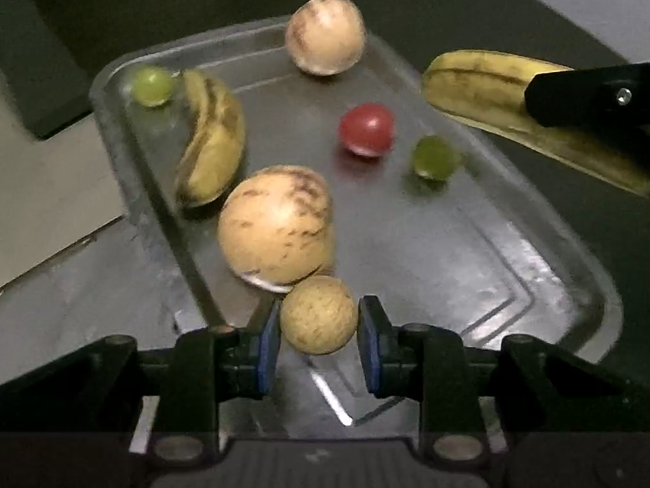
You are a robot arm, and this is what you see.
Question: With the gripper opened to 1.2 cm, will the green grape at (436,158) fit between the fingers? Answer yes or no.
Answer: no

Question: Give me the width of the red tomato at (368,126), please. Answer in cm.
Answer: 3 cm or so.

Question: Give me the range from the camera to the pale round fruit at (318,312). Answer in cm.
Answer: It's 14 cm away.

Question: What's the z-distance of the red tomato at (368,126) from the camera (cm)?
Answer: The camera is 26 cm from the red tomato at (368,126).

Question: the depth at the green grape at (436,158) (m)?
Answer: I'd estimate 0.26 m.

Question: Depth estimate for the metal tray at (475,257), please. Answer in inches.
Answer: Maybe 10 in.

